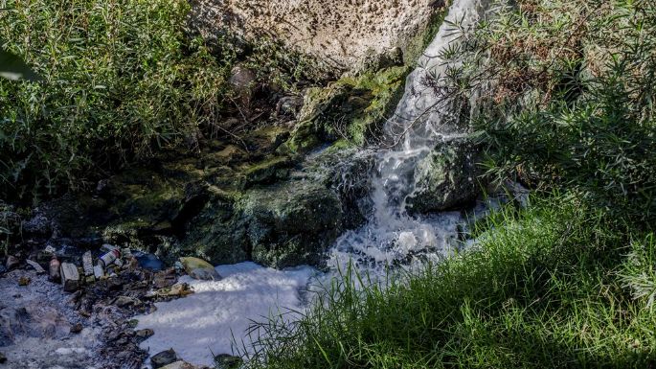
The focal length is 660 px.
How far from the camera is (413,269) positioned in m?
4.48

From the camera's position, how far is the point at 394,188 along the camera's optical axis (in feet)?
17.0

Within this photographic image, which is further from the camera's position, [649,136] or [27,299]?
[27,299]

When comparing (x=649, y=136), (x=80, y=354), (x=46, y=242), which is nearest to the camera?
(x=649, y=136)

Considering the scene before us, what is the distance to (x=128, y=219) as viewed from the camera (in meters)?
4.98

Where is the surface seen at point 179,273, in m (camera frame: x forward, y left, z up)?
(4.64, 1.04, -0.63)

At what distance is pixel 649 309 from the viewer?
3104mm

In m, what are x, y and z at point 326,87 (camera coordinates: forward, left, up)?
(6.18, 0.02, 0.91)

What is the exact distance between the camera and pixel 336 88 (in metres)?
5.93

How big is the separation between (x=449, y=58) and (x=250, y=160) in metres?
2.06

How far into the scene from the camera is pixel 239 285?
454 centimetres

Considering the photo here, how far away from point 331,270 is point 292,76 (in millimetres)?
2603

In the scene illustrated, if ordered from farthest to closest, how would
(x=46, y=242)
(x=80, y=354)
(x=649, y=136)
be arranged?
(x=46, y=242) → (x=80, y=354) → (x=649, y=136)

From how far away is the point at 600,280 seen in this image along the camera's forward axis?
327 centimetres

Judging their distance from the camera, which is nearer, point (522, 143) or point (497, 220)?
point (522, 143)

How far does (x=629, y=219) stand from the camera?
130 inches

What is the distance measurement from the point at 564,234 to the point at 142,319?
8.42ft

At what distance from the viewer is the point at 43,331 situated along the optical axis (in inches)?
154

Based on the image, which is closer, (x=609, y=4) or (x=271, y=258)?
(x=609, y=4)

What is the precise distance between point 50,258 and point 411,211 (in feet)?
8.71

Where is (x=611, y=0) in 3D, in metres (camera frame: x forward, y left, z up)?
(3.33, -1.43, 0.93)

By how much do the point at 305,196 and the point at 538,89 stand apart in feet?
6.03

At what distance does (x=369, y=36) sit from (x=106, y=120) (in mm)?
2674
